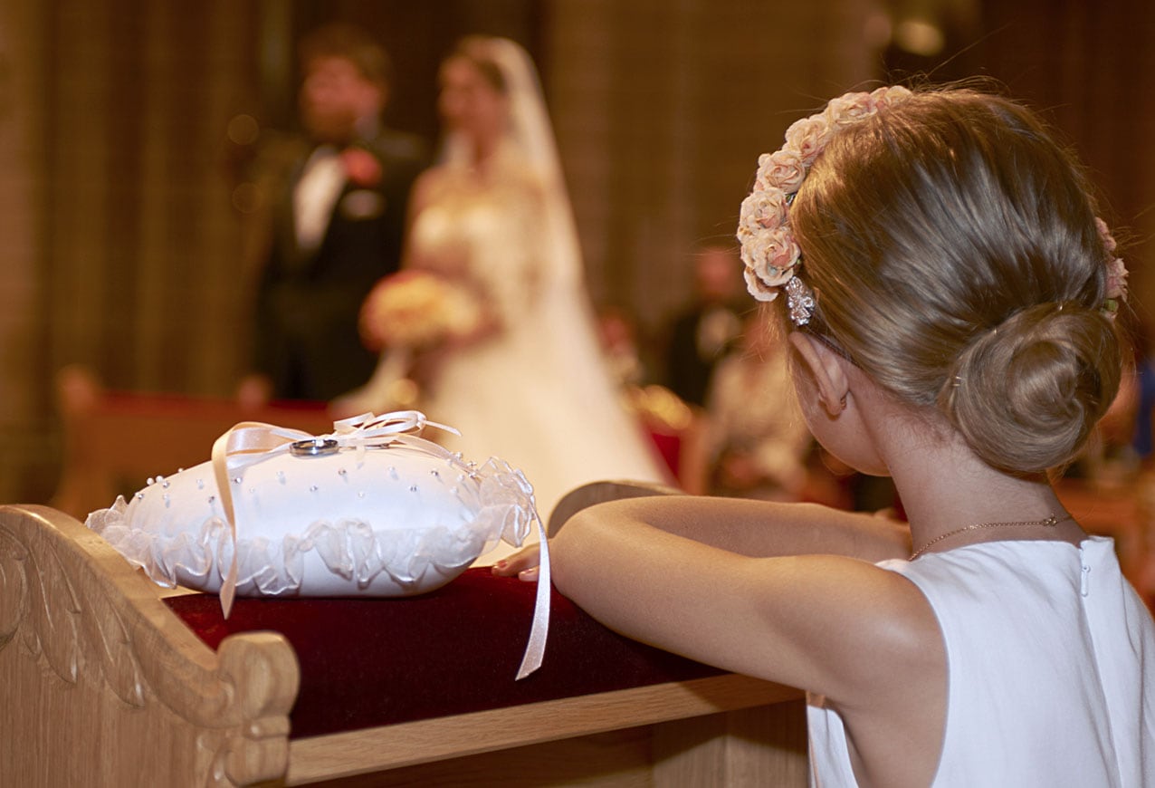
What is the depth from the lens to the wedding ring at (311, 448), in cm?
131.8
